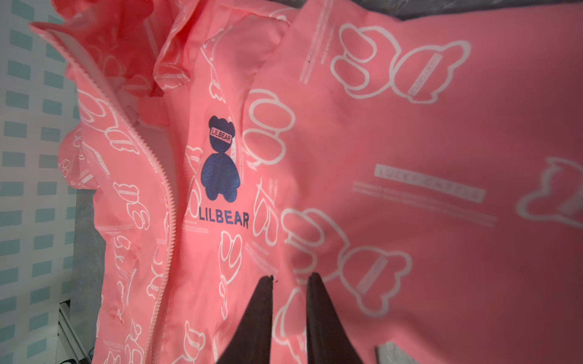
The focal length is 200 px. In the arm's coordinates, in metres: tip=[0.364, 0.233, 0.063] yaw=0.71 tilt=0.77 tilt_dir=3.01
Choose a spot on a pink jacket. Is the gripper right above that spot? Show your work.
Pink jacket: at (351, 144)
Where the gripper would land: (300, 284)
Offset right in the image ~ 0.024 m
Offset up in the image ~ 0.068 m
Image right, in the arm's axes = (cos(yaw), sin(yaw)) = (cos(0.71), sin(0.71)) = (0.758, 0.652)
Image up, in the arm's axes = (-sin(yaw), cos(yaw)) = (-0.652, 0.758)
Move = offset right * image right + offset up * image up = 0.024 * (0.758, 0.652) + 0.068 * (-0.652, 0.758) = (-0.026, 0.067) m
Goal = tip + move = (0.364, 0.233) + (-0.026, 0.067) = (0.338, 0.300) m
Distance to move = sqrt((-0.026)**2 + 0.067**2) = 0.072 m
Lined up (within 0.02 m)? 0.072 >= 0.02, so no
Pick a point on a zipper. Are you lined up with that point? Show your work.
Zipper: at (55, 39)
Where the gripper would land: (300, 284)
Offset right in the image ~ -0.172 m
Offset up in the image ~ 0.149 m
Image right, in the arm's axes = (cos(yaw), sin(yaw)) = (cos(0.71), sin(0.71)) = (0.758, 0.652)
Image up, in the arm's axes = (-sin(yaw), cos(yaw)) = (-0.652, 0.758)
Move = offset right * image right + offset up * image up = -0.172 * (0.758, 0.652) + 0.149 * (-0.652, 0.758) = (-0.228, 0.001) m
Goal = tip + move = (0.364, 0.233) + (-0.228, 0.001) = (0.136, 0.234) m
Distance to move = sqrt((-0.228)**2 + 0.001**2) = 0.228 m
Lined up (within 0.02 m)? 0.228 >= 0.02, so no
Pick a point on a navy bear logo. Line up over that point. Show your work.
Navy bear logo: at (219, 175)
Where the gripper would land: (300, 284)
Offset right in the image ~ -0.092 m
Offset up in the image ~ 0.058 m
Image right, in the arm's axes = (cos(yaw), sin(yaw)) = (cos(0.71), sin(0.71)) = (0.758, 0.652)
Image up, in the arm's axes = (-sin(yaw), cos(yaw)) = (-0.652, 0.758)
Move = offset right * image right + offset up * image up = -0.092 * (0.758, 0.652) + 0.058 * (-0.652, 0.758) = (-0.108, -0.016) m
Goal = tip + move = (0.364, 0.233) + (-0.108, -0.016) = (0.256, 0.217) m
Distance to move = sqrt((-0.108)**2 + (-0.016)**2) = 0.109 m
Lined up already (within 0.02 m)? 0.109 >= 0.02, so no
